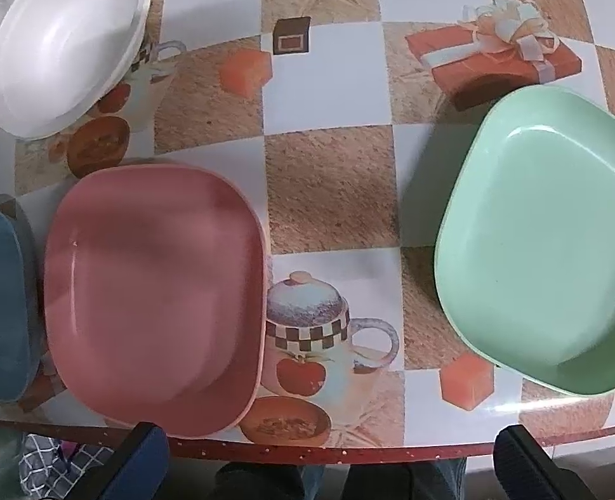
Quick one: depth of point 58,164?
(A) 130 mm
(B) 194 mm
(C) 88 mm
B
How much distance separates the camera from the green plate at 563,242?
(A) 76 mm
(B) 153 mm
B
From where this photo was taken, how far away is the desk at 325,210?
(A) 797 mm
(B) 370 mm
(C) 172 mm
C
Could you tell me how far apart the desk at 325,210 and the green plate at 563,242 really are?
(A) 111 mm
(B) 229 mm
A
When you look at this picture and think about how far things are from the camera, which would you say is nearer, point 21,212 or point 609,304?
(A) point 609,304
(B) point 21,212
A
